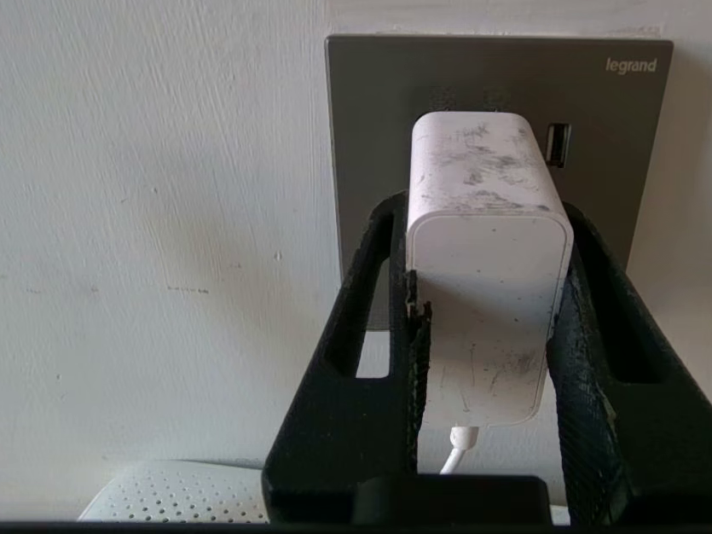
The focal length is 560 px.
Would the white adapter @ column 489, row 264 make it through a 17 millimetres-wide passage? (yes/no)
No.
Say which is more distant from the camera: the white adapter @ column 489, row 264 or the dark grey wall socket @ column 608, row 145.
The dark grey wall socket.
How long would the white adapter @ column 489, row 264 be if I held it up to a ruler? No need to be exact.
73 millimetres.
